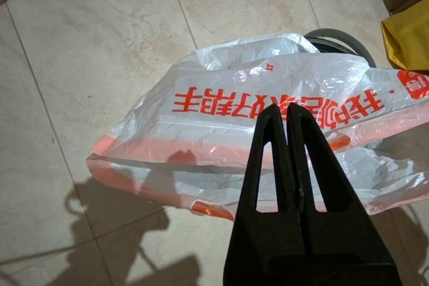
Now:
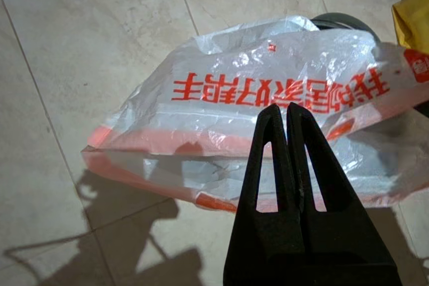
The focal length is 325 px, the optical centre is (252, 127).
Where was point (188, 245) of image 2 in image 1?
[187, 252]
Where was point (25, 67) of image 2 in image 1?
[31, 80]
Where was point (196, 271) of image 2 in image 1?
[194, 278]
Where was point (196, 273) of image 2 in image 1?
[195, 280]
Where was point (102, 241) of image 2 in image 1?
[104, 248]
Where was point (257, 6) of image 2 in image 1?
[254, 22]
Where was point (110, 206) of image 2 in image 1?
[112, 214]
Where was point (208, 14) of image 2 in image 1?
[207, 29]
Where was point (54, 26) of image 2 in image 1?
[60, 41]
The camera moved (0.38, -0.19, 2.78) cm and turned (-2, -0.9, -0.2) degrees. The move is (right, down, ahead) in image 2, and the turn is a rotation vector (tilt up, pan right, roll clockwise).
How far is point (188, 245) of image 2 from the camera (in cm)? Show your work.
In image 1: (187, 252)
Lens distortion: small
Without the rotation = (187, 252) rotated by (2, 0.9, 0.2) degrees = (193, 239)
Parallax in y = 239 - 245 = -6 px, too small to triangulate
Depth by eye ~ 61.7 cm
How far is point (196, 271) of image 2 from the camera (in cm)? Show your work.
In image 1: (194, 278)
Lens distortion: small
Without the rotation = (194, 278) rotated by (2, 0.9, 0.2) degrees = (200, 264)
Parallax in y = 264 - 271 = -7 px, too small to triangulate
Depth by eye ~ 61.6 cm
